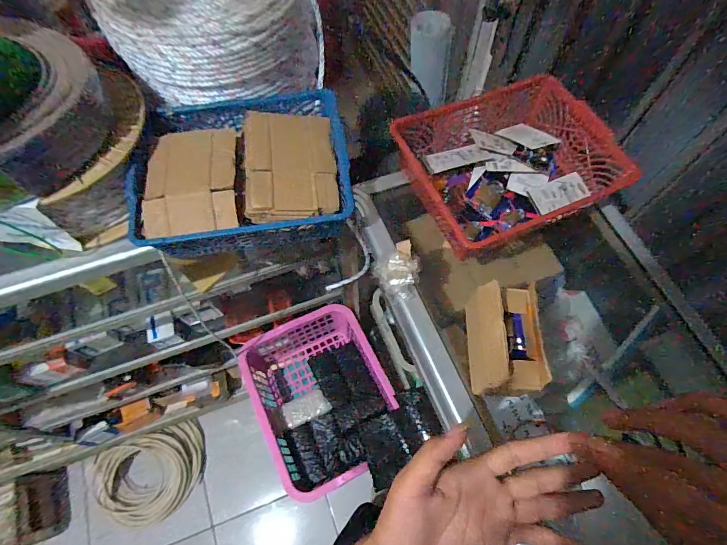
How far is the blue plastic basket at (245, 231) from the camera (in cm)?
54.3
